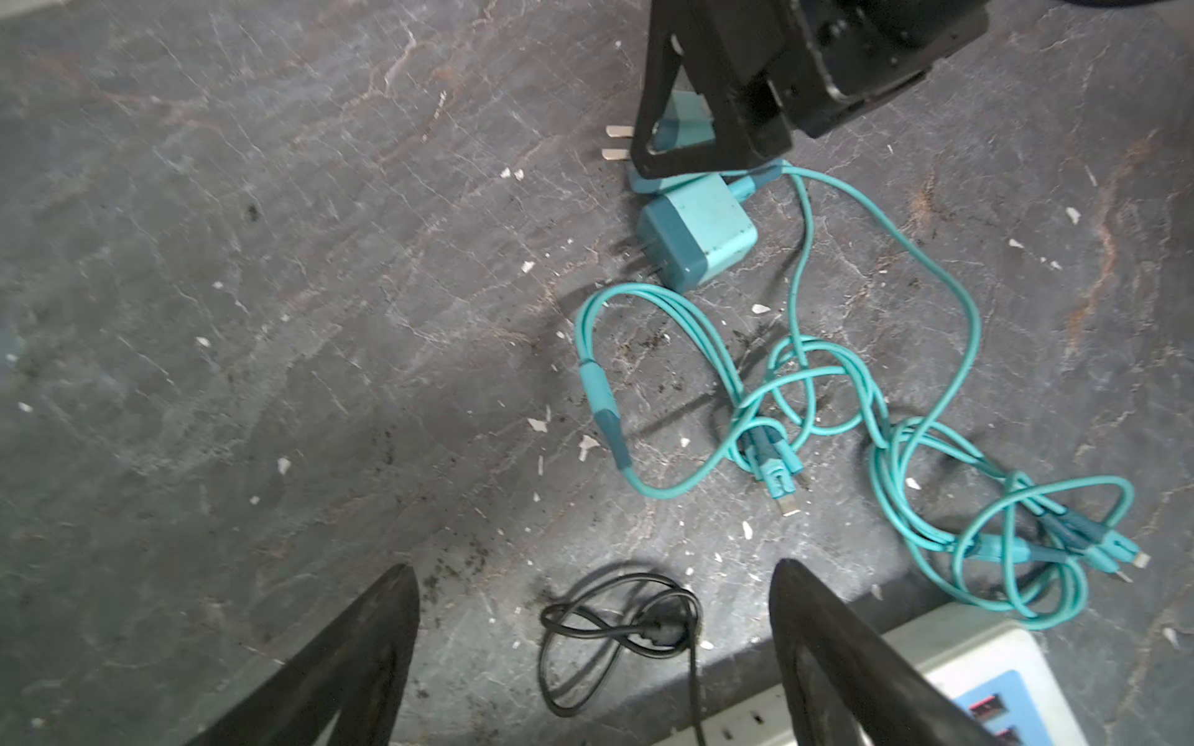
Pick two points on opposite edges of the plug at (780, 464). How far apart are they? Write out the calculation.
Physical span ≈ 1.9 cm
Endpoints: (758, 480), (795, 454)
Span in the image = √((795 - 758)² + (480 - 454)²) = 45 px
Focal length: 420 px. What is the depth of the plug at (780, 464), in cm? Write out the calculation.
Distance from the camera = focal length · physical span / span in the image = 420 · 1.9 / 45 = 17.7 cm
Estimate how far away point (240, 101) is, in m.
0.229
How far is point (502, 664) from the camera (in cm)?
16.9
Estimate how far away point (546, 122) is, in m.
0.238
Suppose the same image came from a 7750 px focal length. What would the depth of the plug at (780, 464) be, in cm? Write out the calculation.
Distance from the camera = focal length · physical span / span in the image = 7750 · 1.9 / 45 = 327.2 cm
